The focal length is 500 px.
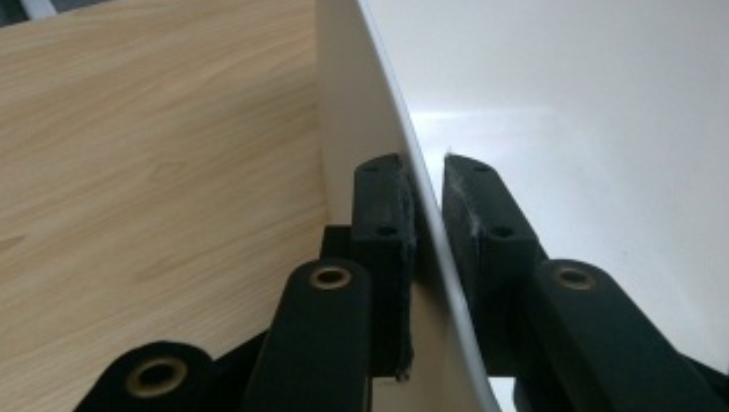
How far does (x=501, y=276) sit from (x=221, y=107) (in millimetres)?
273

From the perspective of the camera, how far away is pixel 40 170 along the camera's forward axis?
27.5 centimetres

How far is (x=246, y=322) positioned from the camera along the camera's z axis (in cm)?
22.6

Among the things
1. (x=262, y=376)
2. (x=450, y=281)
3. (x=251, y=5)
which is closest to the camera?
(x=262, y=376)

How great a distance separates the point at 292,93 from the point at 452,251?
259 mm

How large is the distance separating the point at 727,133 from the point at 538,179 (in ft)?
0.30

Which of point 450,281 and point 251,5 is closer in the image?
point 450,281

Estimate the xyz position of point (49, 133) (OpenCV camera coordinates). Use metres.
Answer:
(-0.183, -0.043, 0.293)

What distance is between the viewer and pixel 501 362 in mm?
81

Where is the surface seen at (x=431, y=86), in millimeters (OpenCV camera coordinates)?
(40, -72, 300)

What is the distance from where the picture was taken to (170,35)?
0.36m

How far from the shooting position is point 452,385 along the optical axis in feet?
0.27

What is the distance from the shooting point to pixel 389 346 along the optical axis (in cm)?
8.0

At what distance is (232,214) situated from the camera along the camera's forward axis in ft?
0.86

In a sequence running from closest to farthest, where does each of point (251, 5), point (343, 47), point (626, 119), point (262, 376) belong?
1. point (262, 376)
2. point (343, 47)
3. point (626, 119)
4. point (251, 5)

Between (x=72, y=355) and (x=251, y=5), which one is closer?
(x=72, y=355)

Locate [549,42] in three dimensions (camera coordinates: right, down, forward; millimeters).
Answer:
(110, -97, 291)

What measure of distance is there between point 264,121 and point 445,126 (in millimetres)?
111

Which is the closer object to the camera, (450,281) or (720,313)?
(450,281)

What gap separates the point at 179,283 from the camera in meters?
0.24

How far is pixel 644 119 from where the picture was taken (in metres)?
0.27

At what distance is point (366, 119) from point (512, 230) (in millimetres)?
85

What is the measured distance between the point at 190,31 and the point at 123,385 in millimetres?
356
